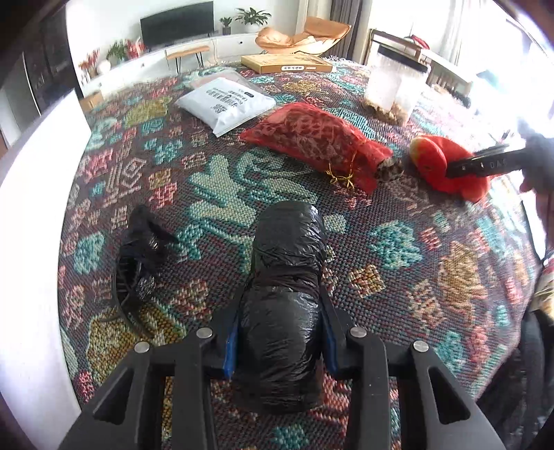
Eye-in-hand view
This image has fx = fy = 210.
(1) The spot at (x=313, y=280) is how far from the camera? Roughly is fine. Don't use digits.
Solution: ten centimetres
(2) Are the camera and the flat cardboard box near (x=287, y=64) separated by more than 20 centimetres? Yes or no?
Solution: yes
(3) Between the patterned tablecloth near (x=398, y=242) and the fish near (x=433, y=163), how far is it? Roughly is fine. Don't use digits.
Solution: eleven centimetres
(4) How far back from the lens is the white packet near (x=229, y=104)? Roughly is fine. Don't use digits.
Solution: twenty-one centimetres
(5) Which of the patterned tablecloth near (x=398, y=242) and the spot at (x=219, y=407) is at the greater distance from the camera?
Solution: the patterned tablecloth near (x=398, y=242)
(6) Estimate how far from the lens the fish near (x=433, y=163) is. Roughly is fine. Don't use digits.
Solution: eighteen centimetres
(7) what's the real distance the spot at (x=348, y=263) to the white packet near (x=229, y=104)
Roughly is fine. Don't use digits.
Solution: twenty-one centimetres
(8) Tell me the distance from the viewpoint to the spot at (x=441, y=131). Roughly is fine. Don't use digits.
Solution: thirty centimetres
